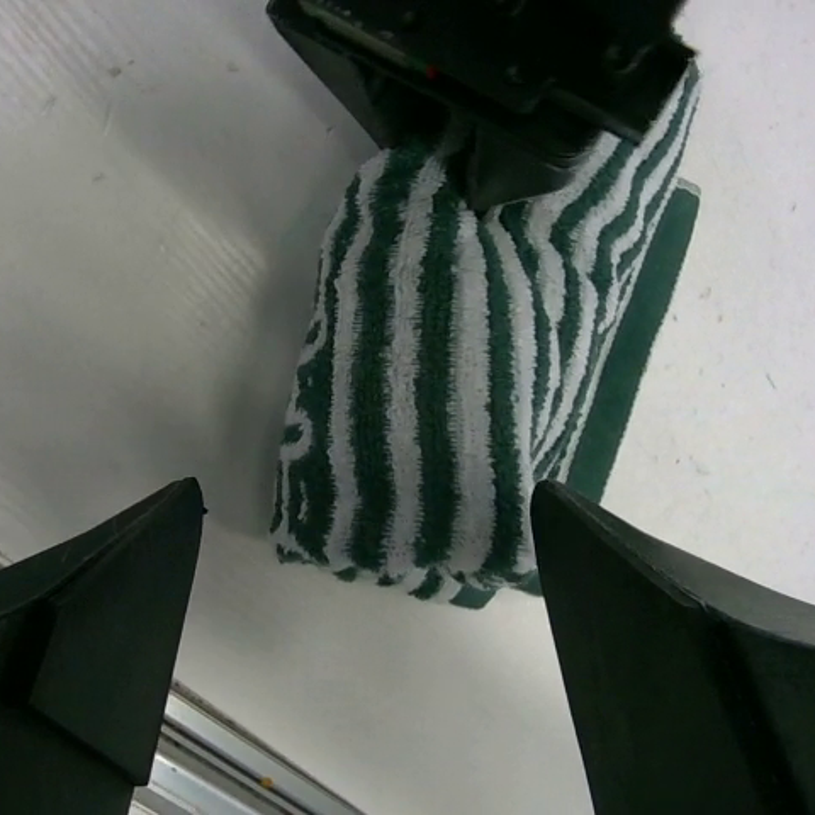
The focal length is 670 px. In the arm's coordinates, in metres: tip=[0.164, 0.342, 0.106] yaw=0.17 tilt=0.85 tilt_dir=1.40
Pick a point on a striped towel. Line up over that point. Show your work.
Striped towel: pixel (462, 330)
Going straight down, the gripper lands at: (314, 468)
Error right in the picture ≈ 0.034 m
Error up in the picture ≈ 0.038 m
Picture right, in the arm's axes = (cos(yaw), sin(yaw)) = (cos(0.17), sin(0.17)) = (0.986, 0.169)
Picture up, in the arm's axes = (-sin(yaw), cos(yaw)) = (-0.169, 0.986)
Move = error right · picture right + error up · picture up = 0.034 · (0.986, 0.169) + 0.038 · (-0.169, 0.986) = (0.027, 0.043) m
New position = tip + move = (0.164, 0.342) + (0.027, 0.043) = (0.191, 0.385) m
Length of the move = √(0.027² + 0.043²) = 0.051 m
Lined up before moving (within 0.02 m)? 0.051 ≥ 0.02, so no
